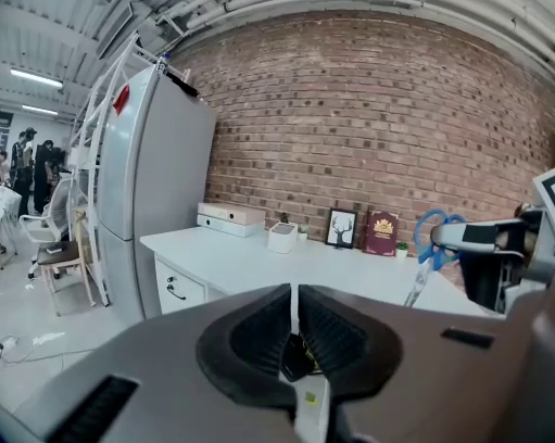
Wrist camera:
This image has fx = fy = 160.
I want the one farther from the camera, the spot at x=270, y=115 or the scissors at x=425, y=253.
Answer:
the spot at x=270, y=115
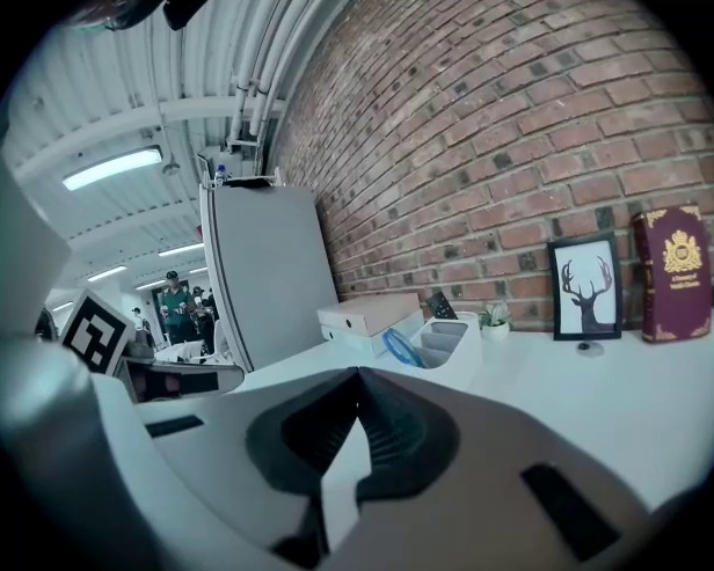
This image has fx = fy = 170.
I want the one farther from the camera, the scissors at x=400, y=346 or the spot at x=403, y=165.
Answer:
the spot at x=403, y=165
